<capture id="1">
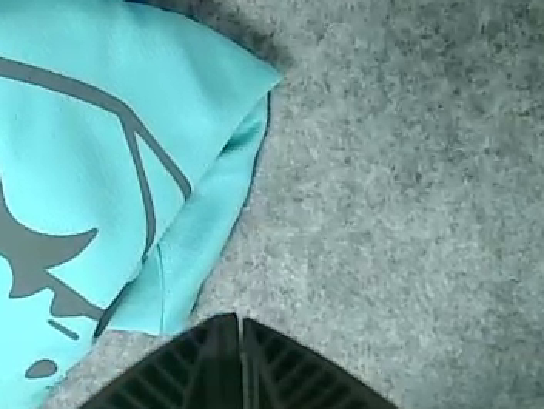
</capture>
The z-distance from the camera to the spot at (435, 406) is 9.2 inches.
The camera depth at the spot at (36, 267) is 7.4 inches.
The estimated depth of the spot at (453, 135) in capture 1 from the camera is 8.7 inches.
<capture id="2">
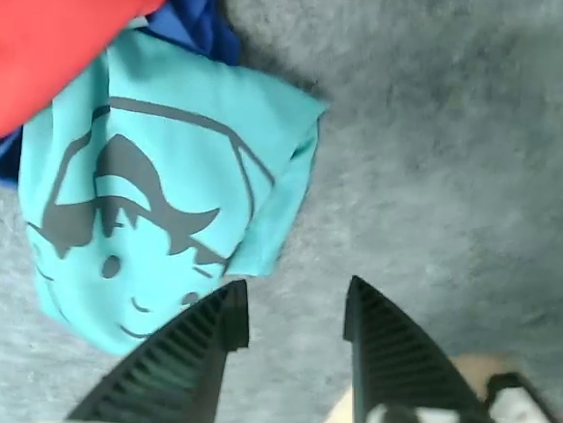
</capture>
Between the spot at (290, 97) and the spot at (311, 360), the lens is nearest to the spot at (290, 97).
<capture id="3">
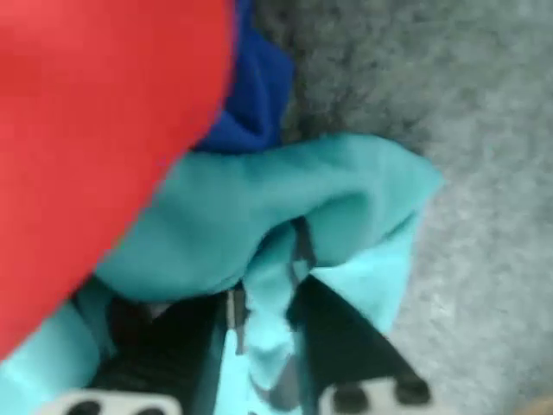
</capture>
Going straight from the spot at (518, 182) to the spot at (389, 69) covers 2.4 inches.
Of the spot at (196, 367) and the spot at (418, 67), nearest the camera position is the spot at (196, 367).
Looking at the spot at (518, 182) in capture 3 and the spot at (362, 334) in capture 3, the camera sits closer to the spot at (362, 334) in capture 3.
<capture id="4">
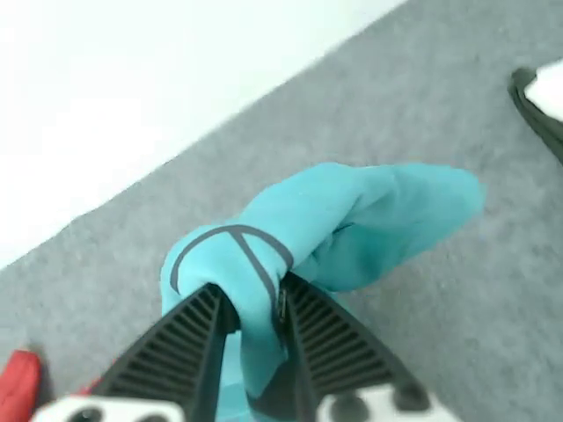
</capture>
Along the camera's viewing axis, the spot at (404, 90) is 18.9 inches out.
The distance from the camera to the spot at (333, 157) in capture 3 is 3.5 inches.
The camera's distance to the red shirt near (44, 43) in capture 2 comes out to 6.2 inches.
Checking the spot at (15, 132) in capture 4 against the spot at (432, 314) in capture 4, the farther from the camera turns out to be the spot at (15, 132) in capture 4.
